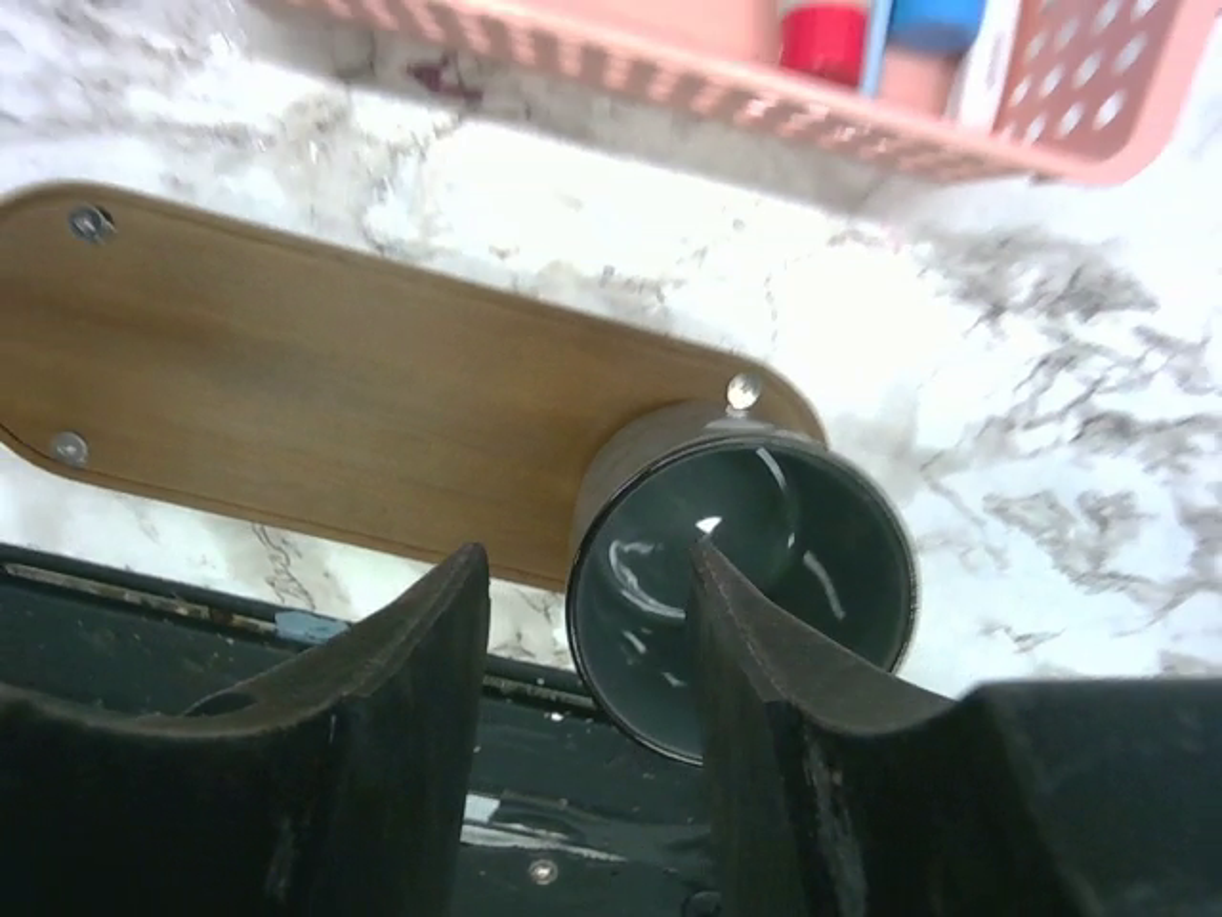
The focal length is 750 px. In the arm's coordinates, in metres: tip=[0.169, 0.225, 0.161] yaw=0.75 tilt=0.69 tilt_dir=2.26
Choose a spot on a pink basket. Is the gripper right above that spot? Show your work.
Pink basket: at (1100, 71)
Where the gripper would land: (587, 521)
Offset right in the picture ≈ 0.152 m
Offset up in the picture ≈ 0.117 m
Picture right, in the arm's axes = (cos(yaw), sin(yaw)) = (cos(0.75), sin(0.75)) = (0.732, 0.682)
Picture up, in the arm's axes = (-sin(yaw), cos(yaw)) = (-0.682, 0.732)
Move = offset right * picture right + offset up * picture up = 0.152 * (0.732, 0.682) + 0.117 * (-0.682, 0.732) = (0.031, 0.189) m
Goal = tip + move = (0.169, 0.225) + (0.031, 0.189) = (0.200, 0.414) m
Length of the move = sqrt(0.031^2 + 0.189^2) = 0.192 m
Lined up (within 0.02 m)? 0.192 >= 0.02, so no
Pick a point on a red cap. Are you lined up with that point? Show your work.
Red cap: at (821, 37)
Where the gripper would land: (587, 521)
Offset right in the picture ≈ 0.077 m
Offset up in the picture ≈ 0.136 m
Picture right, in the arm's axes = (cos(yaw), sin(yaw)) = (cos(0.75), sin(0.75)) = (0.732, 0.682)
Picture up, in the arm's axes = (-sin(yaw), cos(yaw)) = (-0.682, 0.732)
Move = offset right * picture right + offset up * picture up = 0.077 * (0.732, 0.682) + 0.136 * (-0.682, 0.732) = (-0.036, 0.152) m
Goal = tip + move = (0.169, 0.225) + (-0.036, 0.152) = (0.133, 0.377) m
Length of the move = sqrt((-0.036)^2 + 0.152^2) = 0.156 m
Lined up (within 0.02 m)? 0.156 >= 0.02, so no
